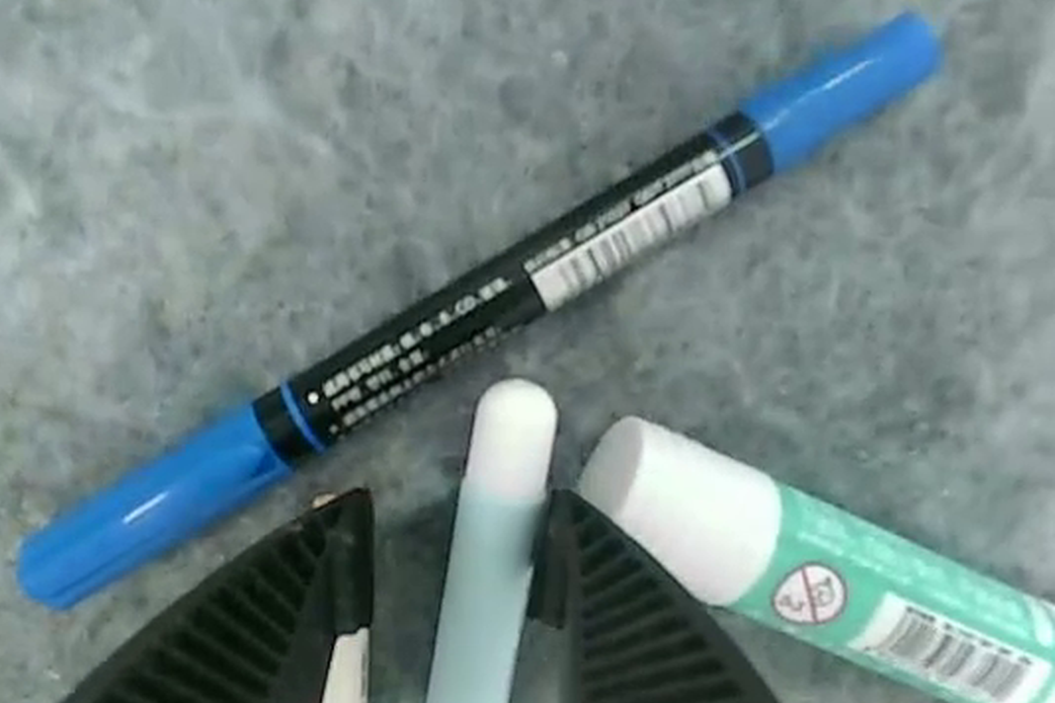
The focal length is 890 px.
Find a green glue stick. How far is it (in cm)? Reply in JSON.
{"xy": [753, 546], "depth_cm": 11.6}
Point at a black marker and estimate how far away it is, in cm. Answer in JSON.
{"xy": [240, 455], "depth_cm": 11.9}
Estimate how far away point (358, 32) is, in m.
0.118
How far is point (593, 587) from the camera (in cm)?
10.7
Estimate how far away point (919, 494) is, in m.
0.135
